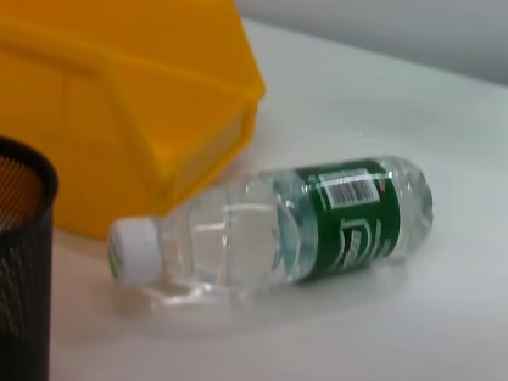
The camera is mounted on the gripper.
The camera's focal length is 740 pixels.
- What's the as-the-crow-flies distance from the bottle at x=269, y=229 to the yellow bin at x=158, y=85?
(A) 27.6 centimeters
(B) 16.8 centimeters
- (B)
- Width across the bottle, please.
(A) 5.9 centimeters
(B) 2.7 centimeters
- (A)
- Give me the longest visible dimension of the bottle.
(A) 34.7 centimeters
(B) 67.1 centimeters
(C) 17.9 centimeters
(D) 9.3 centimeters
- (C)
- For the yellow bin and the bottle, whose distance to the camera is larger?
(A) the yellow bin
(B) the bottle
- (A)
